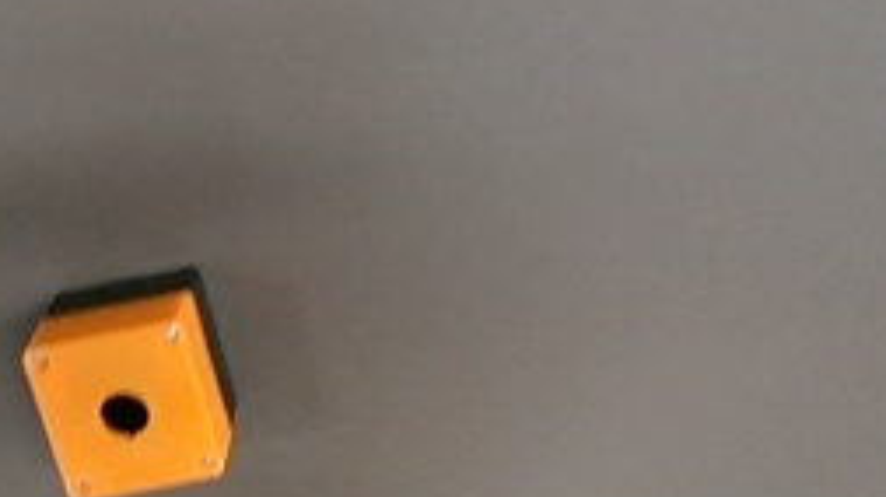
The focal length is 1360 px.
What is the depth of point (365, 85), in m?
0.614
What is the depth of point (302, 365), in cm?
65.8
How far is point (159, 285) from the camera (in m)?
0.635
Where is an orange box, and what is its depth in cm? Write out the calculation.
Pixel: (127, 376)
Edges: (107, 284), (151, 489)
Size in the image = sqrt((151 - 107)^2 + (489 - 284)^2) = 210 px
Real size ≈ 9.7 cm
Depth = focal length * real size / size in the image = 1360 * 9.7 / 210 = 62.8 cm
